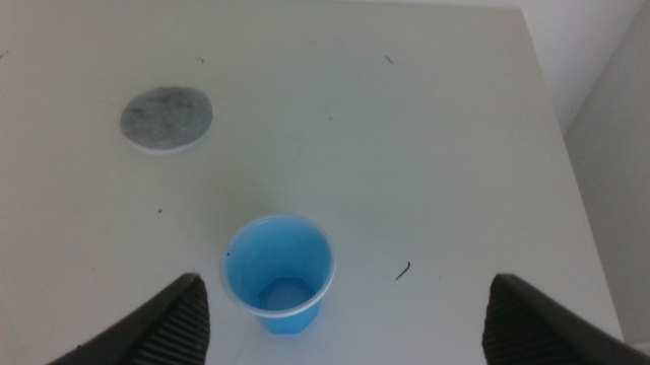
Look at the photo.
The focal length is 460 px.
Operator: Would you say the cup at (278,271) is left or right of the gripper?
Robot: Left.
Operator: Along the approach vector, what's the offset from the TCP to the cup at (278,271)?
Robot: ~0.200 m.
